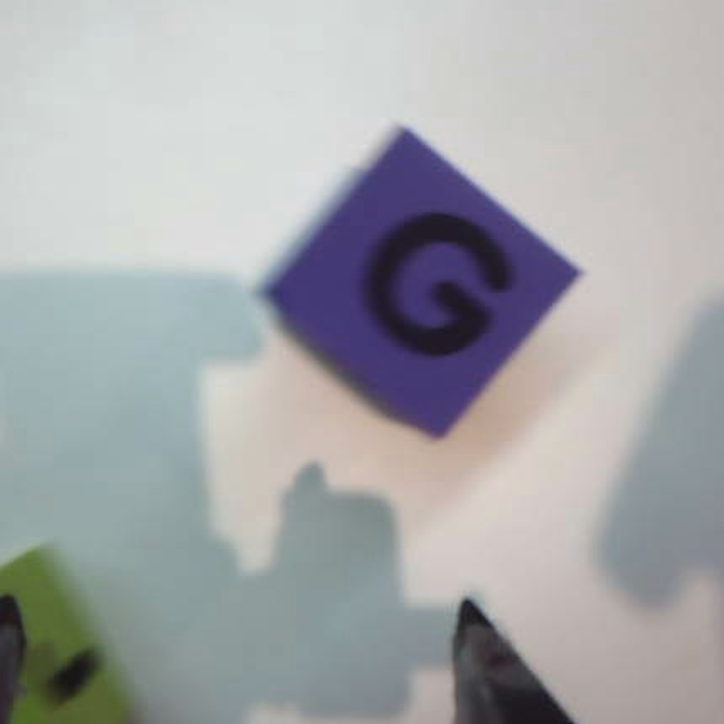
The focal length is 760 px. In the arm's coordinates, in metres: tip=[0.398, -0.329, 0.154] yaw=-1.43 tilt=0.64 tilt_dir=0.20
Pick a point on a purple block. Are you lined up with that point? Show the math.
Purple block: pixel (421, 285)
Going straight down, the gripper lands at: (291, 519)
Offset right in the picture: about 0.028 m
Offset up in the picture: about 0.054 m
Picture right, in the arm's axes = (cos(yaw), sin(yaw)) = (cos(-1.43), sin(-1.43)) = (0.140, -0.990)
Picture up, in the arm's axes = (-sin(yaw), cos(yaw)) = (0.990, 0.140)
Move = offset right * picture right + offset up * picture up = 0.028 * (0.140, -0.990) + 0.054 * (0.990, 0.140) = (0.057, -0.020) m
Target = tip + move = (0.398, -0.329) + (0.057, -0.020) = (0.455, -0.349) m
Distance to move = sqrt(0.057^2 + (-0.020)^2) = 0.060 m
Lined up (within 0.02 m)? 0.060 >= 0.02, so no
